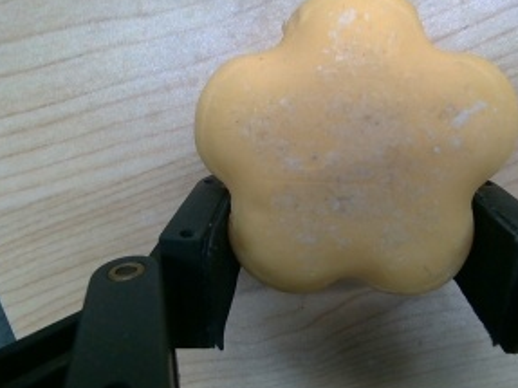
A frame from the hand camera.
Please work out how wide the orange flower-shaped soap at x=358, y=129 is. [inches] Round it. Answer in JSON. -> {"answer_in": 2}
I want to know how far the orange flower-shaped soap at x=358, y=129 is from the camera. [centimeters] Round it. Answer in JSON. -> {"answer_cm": 7}
